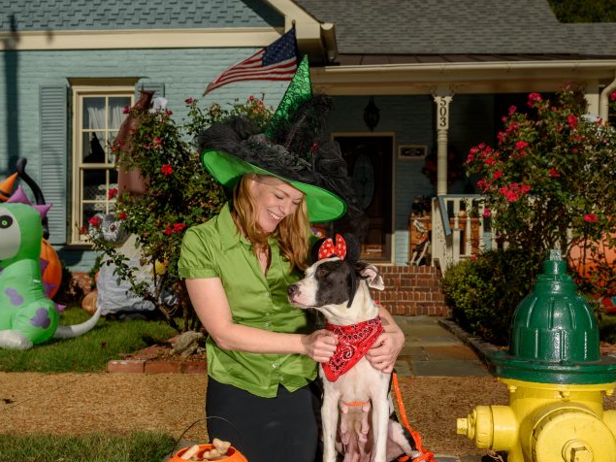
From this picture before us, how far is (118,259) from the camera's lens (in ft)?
21.7

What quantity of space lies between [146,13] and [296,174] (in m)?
9.56

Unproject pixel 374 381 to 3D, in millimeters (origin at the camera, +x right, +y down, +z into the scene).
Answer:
(301, 679, 3002)

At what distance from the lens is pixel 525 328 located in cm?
275

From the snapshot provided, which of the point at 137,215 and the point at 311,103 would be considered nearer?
the point at 311,103

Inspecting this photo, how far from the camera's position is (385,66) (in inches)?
440

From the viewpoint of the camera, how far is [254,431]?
303 cm

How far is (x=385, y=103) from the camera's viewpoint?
13264mm

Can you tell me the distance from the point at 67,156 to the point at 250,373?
30.2 feet

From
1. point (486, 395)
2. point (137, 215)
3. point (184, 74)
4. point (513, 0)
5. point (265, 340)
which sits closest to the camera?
point (265, 340)

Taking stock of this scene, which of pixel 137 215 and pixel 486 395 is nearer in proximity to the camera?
pixel 486 395

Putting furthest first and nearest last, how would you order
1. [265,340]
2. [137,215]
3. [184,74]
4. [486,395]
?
[184,74] > [137,215] > [486,395] > [265,340]

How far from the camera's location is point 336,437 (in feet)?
10.6

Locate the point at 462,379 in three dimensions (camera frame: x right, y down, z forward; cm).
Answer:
(137, 132, 593)

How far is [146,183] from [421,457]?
4916 millimetres

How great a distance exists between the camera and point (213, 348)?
3.14 m

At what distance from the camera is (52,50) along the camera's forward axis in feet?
37.4

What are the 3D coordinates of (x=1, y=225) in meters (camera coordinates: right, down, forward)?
(-3.15, -0.05, 6.99)

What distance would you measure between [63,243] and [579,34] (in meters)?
10.9

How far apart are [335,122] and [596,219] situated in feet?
25.4

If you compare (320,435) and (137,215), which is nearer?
(320,435)

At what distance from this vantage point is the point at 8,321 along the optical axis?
22.9 feet

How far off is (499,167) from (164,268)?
3466 millimetres
